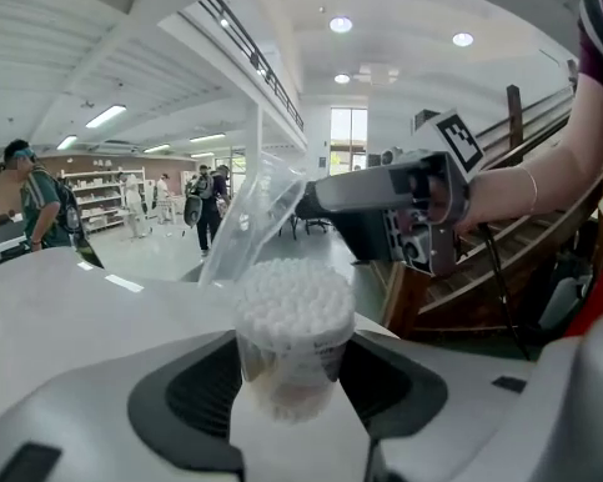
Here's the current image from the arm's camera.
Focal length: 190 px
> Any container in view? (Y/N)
Y
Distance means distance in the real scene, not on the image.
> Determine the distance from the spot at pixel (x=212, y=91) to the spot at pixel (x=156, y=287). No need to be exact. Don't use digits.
three hundred eighty-three centimetres
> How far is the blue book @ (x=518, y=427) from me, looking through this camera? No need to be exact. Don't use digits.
not in view
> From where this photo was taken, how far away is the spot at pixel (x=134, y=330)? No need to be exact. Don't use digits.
eighteen centimetres
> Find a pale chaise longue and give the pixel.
not visible
